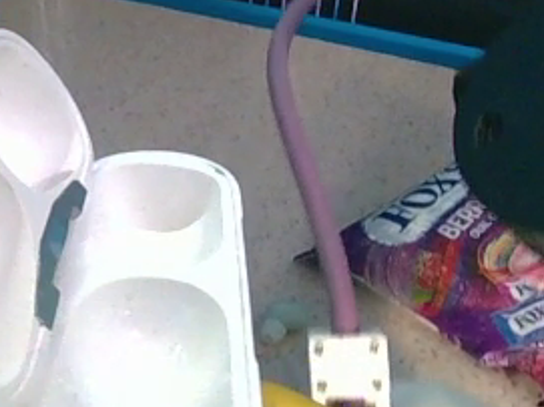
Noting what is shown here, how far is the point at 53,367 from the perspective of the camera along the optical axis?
0.214 ft

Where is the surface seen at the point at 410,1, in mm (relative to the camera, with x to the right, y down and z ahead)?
(128, -192, 761)

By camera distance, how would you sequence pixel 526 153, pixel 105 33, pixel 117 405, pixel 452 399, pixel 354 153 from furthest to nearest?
pixel 105 33 > pixel 354 153 > pixel 452 399 > pixel 526 153 > pixel 117 405

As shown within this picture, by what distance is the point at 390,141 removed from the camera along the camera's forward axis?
585 millimetres

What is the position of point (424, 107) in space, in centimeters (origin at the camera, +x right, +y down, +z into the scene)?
(11.6, -7.6, 63.5)

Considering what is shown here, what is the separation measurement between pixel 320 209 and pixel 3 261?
166 millimetres

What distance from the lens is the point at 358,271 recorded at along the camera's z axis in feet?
1.413

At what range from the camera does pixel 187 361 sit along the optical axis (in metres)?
0.070

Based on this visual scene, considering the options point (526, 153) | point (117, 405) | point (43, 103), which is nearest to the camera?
point (117, 405)

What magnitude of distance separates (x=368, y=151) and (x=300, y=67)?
14.1 cm

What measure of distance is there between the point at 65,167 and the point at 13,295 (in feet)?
0.093

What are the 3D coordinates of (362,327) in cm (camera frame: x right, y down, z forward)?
(4.4, 6.3, 42.2)

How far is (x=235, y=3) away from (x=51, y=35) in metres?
0.215

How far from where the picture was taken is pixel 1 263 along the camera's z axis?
67mm

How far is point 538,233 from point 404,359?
0.800 feet

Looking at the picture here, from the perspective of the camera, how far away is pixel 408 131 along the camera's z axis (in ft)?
1.965

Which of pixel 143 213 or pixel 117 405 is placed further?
pixel 143 213

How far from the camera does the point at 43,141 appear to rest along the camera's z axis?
0.091 metres

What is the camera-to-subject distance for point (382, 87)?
657 mm

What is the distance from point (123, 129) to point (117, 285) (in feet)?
1.665

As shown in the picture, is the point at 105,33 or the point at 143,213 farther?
the point at 105,33

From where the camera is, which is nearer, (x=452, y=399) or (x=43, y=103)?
(x=43, y=103)

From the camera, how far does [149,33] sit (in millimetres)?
724
